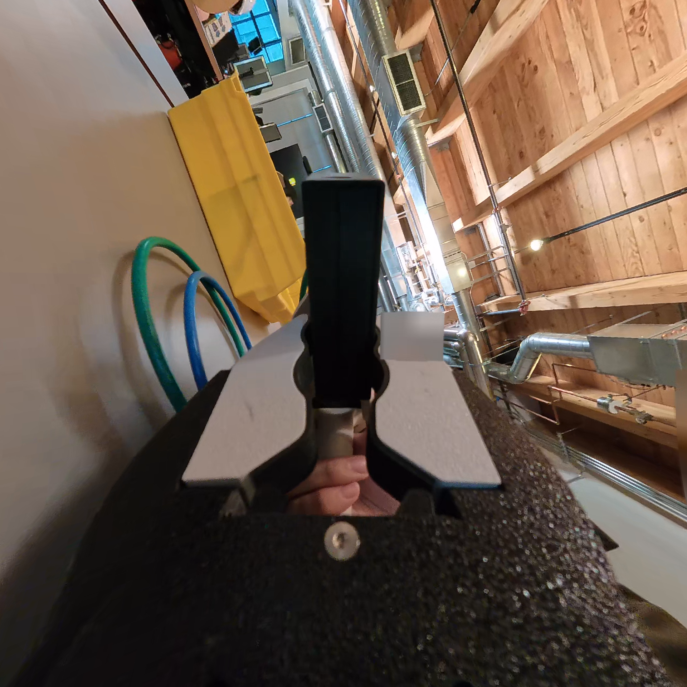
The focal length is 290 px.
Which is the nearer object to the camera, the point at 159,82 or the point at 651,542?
the point at 159,82

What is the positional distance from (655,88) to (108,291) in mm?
2838

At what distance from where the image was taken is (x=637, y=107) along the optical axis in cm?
176.9

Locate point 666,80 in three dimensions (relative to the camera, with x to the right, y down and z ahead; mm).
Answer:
(1803, -1466, 1608)

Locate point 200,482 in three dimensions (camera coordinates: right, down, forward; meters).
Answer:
(-0.031, 0.030, 0.062)

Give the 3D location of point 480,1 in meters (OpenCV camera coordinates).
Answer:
(1.380, -3.439, 2.899)

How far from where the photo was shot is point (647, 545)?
7.545ft

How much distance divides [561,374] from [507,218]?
6.887ft

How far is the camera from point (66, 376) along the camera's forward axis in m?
0.096

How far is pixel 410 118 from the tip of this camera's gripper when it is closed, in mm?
4402

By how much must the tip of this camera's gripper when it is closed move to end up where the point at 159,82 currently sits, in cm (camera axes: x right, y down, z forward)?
(-25.3, -34.9, 25.5)

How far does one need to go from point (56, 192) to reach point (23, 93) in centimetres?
4.9

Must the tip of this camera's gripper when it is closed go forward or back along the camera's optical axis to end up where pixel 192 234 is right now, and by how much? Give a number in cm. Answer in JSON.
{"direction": "forward", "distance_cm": 14.7}

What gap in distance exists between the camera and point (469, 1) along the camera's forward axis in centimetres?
300.3

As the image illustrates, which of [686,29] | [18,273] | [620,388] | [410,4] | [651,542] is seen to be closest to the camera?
[18,273]

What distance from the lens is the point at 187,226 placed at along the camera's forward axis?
0.919 feet

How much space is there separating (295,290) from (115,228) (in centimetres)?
39.4

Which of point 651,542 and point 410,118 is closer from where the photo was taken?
point 651,542

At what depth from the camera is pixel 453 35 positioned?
10.967 ft

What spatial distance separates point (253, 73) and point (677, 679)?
4.024 metres

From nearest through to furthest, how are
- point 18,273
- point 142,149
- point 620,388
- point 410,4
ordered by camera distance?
1. point 18,273
2. point 142,149
3. point 620,388
4. point 410,4

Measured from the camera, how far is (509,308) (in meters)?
3.668

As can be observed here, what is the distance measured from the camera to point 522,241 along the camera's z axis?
352.8 centimetres

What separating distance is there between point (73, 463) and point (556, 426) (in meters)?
4.629

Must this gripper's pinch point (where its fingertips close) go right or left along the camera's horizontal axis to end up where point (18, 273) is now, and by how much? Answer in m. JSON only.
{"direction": "left", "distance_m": 0.106}

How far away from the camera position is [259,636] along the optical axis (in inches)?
1.55

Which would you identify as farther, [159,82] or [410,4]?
[410,4]
